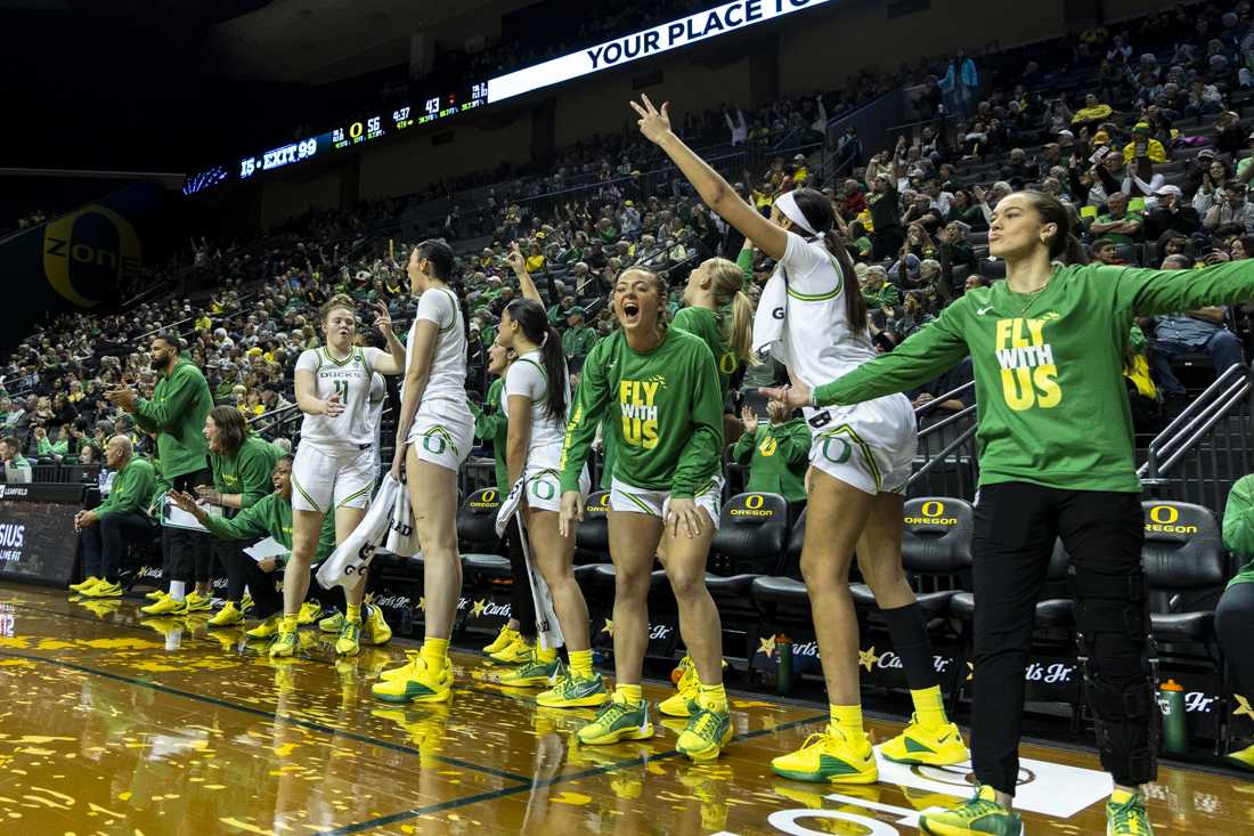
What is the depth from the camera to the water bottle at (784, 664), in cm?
462.5
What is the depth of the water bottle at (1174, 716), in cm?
352.5
